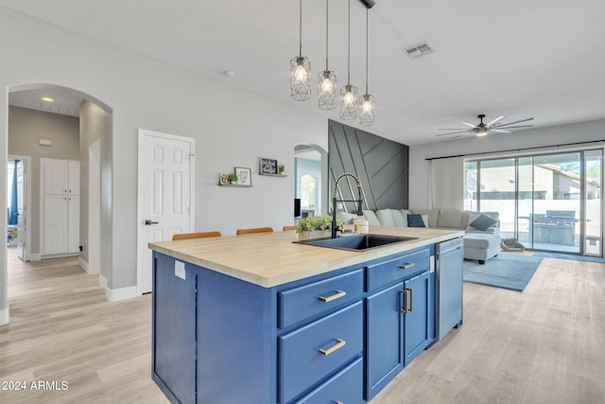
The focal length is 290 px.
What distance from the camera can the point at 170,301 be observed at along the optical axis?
1.57 meters

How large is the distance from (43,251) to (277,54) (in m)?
5.91

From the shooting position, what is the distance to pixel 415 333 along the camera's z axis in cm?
195

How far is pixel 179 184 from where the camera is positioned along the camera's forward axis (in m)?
3.78

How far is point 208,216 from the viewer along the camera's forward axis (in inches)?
160

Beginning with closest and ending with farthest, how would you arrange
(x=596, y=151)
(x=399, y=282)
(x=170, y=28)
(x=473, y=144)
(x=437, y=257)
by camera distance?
(x=399, y=282)
(x=437, y=257)
(x=170, y=28)
(x=596, y=151)
(x=473, y=144)

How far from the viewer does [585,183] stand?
20.2 feet

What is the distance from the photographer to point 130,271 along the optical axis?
3393 millimetres

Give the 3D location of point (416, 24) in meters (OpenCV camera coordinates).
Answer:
(1.10, -1.71, 2.79)

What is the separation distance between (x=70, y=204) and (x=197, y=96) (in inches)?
166

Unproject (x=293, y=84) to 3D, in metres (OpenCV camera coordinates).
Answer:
(-0.07, -0.90, 2.23)

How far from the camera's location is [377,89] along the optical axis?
441 centimetres

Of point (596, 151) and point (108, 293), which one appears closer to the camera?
point (108, 293)

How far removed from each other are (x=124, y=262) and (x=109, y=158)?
1229 mm

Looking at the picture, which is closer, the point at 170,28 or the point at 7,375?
the point at 7,375

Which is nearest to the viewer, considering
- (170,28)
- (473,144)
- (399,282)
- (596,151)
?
(399,282)

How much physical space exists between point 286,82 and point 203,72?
1149 millimetres

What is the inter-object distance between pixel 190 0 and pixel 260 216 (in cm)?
297

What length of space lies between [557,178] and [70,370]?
878 centimetres

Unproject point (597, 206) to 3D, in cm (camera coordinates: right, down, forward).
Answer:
(616, 10, 605)

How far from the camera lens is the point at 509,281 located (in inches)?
161

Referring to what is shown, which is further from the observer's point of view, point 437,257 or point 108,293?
point 108,293

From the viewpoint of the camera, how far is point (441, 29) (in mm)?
2885
